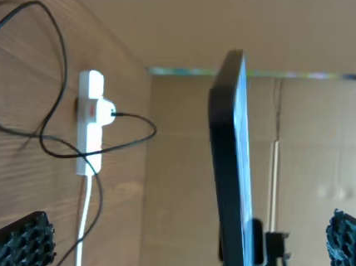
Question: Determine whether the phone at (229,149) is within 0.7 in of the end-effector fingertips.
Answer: no

